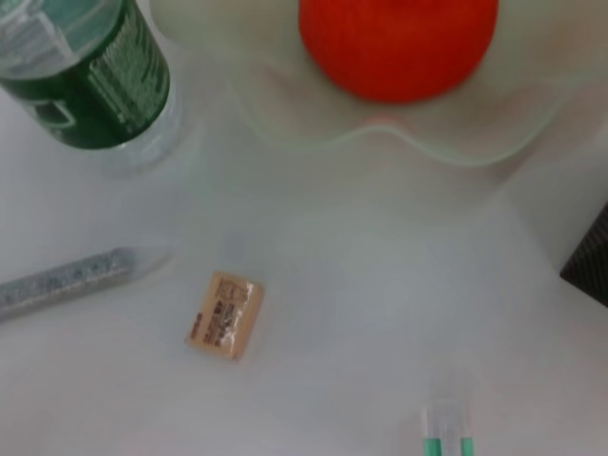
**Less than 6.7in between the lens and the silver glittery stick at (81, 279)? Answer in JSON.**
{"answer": false}

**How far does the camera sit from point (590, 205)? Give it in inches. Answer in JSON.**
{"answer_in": 9.8}

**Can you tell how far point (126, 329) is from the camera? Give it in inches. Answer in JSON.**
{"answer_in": 9.7}

